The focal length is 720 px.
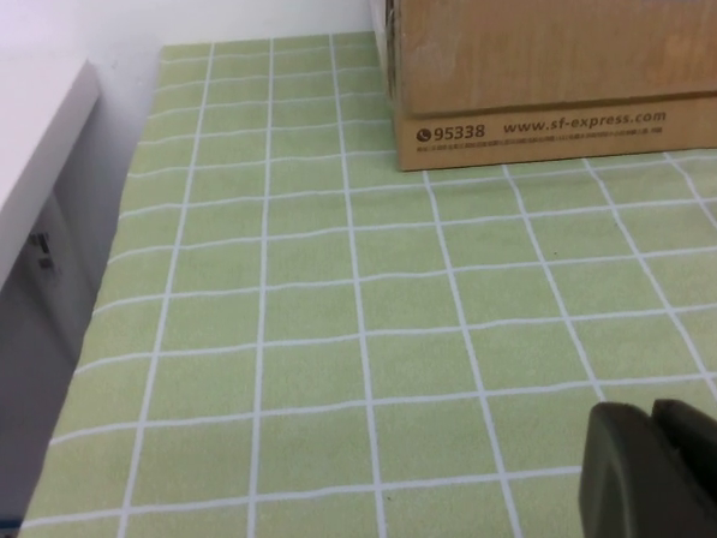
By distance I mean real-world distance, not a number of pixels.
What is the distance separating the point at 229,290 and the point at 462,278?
121mm

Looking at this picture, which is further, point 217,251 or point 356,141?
point 356,141

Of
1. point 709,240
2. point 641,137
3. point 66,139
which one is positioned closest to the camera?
point 709,240

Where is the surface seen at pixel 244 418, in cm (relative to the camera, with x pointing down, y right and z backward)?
(6.4, -4.9, -31.1)

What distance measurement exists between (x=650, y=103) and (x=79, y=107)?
0.42 metres

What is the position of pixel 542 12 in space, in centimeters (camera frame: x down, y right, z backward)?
(-13.3, 9.5, -37.8)

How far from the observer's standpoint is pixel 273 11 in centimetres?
59.8

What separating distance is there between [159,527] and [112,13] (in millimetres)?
454

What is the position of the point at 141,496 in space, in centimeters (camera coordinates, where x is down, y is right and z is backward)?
(8.9, -8.5, -28.5)

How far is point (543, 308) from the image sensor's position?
35.5 centimetres

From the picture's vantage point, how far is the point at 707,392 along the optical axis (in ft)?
1.02

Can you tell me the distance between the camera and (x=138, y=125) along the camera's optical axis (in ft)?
2.15

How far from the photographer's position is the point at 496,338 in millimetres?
341

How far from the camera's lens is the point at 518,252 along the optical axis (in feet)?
1.27

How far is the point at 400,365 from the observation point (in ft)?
1.08

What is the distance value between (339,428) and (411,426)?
0.099 feet

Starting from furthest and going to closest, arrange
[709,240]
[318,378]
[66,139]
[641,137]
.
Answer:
[66,139]
[641,137]
[709,240]
[318,378]

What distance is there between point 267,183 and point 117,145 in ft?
0.91

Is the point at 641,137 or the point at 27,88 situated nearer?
the point at 641,137

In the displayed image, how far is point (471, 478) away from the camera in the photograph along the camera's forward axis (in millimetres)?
284

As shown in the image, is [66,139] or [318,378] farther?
[66,139]

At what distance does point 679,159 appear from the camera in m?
0.45

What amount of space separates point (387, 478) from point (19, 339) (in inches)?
22.66
